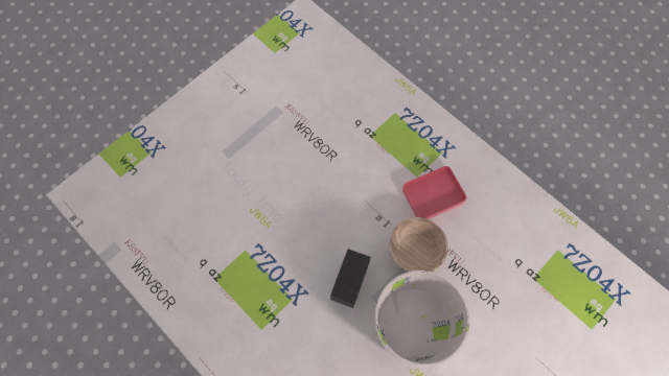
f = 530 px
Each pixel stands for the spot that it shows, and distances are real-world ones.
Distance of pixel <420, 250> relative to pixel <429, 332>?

~0.140 m.

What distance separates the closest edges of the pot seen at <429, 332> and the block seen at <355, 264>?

~0.035 m.

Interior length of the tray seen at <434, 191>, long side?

~0.093 m.

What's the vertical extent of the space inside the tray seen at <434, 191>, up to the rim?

~0.014 m.

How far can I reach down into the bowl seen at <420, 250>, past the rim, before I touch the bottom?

~0.031 m.

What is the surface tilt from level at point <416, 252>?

~0°.

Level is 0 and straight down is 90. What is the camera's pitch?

~69°.

